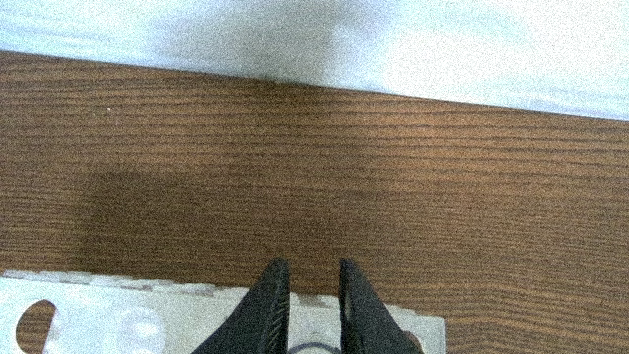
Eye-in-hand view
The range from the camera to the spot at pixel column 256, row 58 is 8.7 inches.
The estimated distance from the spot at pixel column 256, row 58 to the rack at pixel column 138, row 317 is 6.9 inches.
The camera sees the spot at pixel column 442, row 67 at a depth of 8.7 inches.
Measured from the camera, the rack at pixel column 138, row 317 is 4.0 inches away.
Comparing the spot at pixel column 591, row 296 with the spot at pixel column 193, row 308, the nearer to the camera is the spot at pixel column 193, row 308.
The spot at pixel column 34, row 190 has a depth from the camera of 8.0 inches.
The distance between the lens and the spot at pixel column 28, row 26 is 8.4 inches.
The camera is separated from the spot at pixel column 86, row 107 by 8.8 inches.
